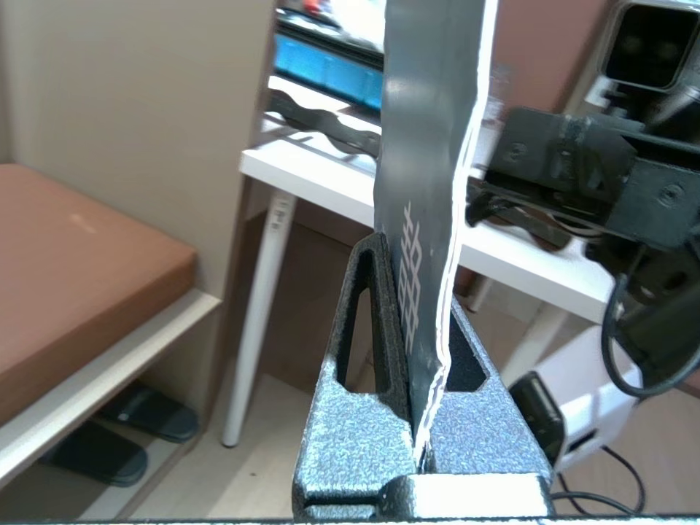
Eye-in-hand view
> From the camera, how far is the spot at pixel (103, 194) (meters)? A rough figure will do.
It's roughly 0.87 m from the lens.
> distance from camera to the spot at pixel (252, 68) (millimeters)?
Approximately 685 mm.
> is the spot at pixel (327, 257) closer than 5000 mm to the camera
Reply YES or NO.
YES
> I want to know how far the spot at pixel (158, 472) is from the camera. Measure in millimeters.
About 937 mm.
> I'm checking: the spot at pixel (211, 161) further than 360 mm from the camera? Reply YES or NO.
YES
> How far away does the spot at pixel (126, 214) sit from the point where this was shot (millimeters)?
That's 870 mm.
